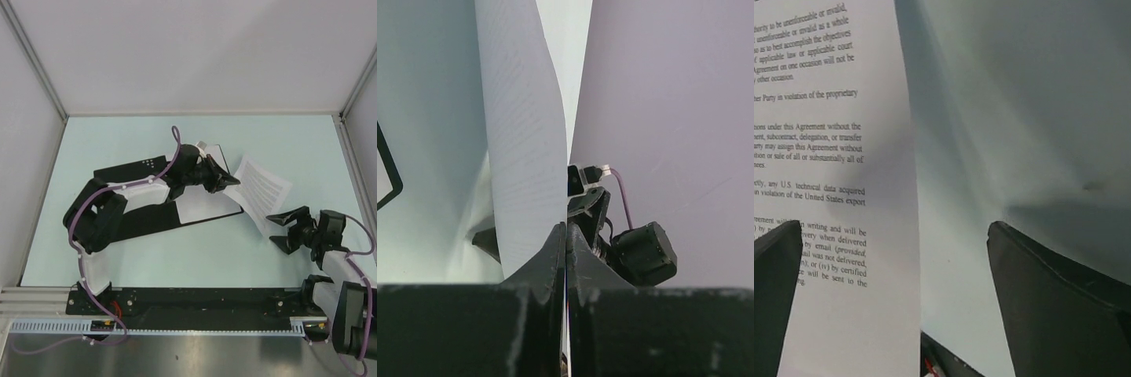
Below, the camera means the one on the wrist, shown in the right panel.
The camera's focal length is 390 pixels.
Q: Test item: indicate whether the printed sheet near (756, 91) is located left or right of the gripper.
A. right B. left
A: B.
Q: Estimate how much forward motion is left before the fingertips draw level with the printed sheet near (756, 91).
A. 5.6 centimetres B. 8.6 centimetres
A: A.
